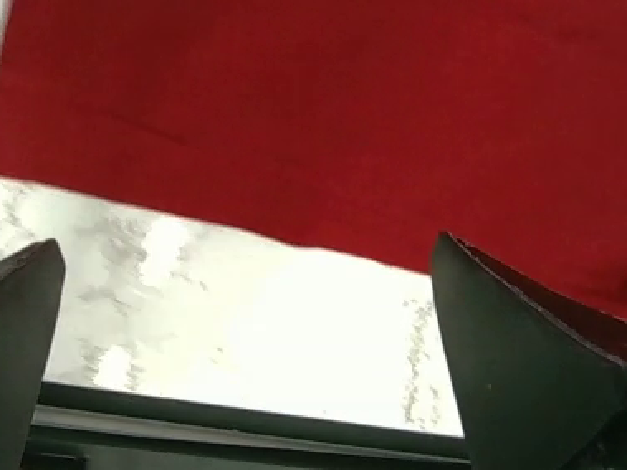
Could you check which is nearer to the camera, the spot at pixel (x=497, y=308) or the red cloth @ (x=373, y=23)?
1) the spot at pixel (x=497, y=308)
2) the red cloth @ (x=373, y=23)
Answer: 1
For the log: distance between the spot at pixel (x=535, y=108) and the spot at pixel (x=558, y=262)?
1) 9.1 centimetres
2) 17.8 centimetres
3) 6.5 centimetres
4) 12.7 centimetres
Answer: 1
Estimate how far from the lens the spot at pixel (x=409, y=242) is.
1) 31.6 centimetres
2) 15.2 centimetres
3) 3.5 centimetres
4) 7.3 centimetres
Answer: 1
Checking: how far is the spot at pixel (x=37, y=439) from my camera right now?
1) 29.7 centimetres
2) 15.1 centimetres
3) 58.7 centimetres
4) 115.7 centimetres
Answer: 1
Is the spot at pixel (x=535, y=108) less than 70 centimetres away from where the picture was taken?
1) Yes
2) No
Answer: 1
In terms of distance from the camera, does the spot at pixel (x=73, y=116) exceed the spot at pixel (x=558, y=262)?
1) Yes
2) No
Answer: 2
